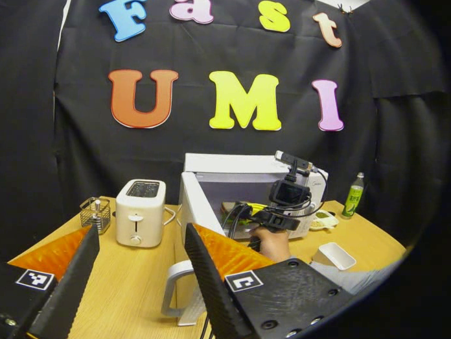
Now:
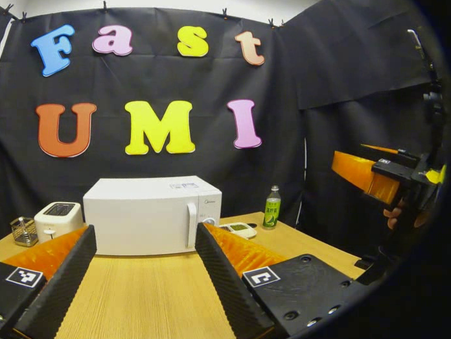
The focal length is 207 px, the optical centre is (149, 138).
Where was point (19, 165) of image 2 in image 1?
[86, 137]
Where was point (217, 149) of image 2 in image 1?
[301, 129]
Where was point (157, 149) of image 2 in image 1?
[243, 124]
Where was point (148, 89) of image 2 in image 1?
[233, 59]
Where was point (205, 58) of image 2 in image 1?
[287, 34]
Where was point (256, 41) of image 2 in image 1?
[332, 24]
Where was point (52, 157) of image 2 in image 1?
[126, 128]
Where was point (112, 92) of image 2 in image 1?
[195, 60]
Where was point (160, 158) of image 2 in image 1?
[245, 135]
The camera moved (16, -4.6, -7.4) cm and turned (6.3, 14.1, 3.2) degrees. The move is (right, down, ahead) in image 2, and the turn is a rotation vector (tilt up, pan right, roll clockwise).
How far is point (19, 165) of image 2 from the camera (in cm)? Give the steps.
Same point in image 1: (86, 137)
Lens distortion: too large to triangulate
Depth ≈ 92.6 cm
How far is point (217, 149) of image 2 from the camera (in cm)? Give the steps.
Same point in image 1: (301, 129)
Lens distortion: too large to triangulate
Depth ≈ 100.1 cm
